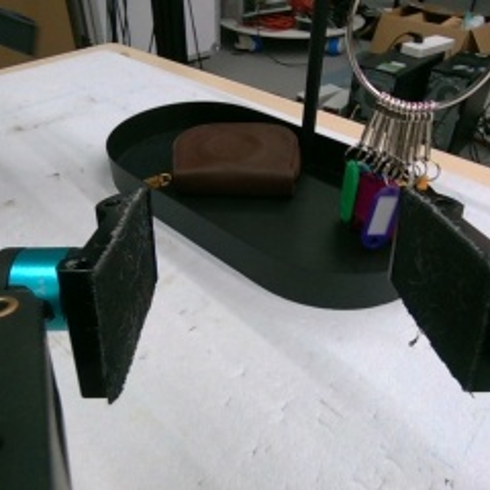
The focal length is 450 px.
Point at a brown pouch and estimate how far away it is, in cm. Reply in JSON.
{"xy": [233, 158], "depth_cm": 36.1}
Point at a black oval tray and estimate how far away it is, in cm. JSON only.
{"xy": [278, 239], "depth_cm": 32.3}
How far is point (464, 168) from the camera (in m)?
0.438
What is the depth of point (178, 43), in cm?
146.3
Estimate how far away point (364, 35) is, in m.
2.963
